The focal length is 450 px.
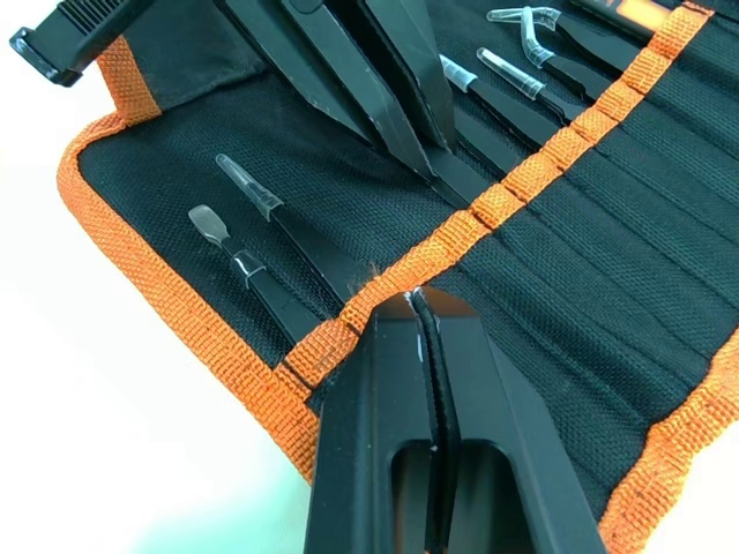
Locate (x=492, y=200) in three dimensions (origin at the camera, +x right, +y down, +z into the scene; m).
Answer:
(0.033, -0.020, 0.120)

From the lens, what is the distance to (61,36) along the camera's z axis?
0.346ft

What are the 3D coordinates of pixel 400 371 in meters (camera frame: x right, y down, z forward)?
(0.005, 0.014, 0.067)

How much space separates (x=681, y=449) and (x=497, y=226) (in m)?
0.061

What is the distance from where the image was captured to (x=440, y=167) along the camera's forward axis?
0.124m

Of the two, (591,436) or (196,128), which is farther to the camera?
(196,128)

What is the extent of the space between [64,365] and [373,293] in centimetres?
7.1

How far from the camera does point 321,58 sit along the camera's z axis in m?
0.106

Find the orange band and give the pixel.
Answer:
[519, 179]

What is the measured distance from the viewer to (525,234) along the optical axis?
4.48 inches

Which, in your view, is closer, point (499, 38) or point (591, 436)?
point (591, 436)

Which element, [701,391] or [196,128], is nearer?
[701,391]

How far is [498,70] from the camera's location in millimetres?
141

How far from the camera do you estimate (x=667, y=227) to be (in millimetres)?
114

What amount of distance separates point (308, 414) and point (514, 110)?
0.344 feet

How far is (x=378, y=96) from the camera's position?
108 mm

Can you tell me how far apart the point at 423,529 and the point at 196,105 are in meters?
0.129

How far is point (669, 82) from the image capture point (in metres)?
0.136
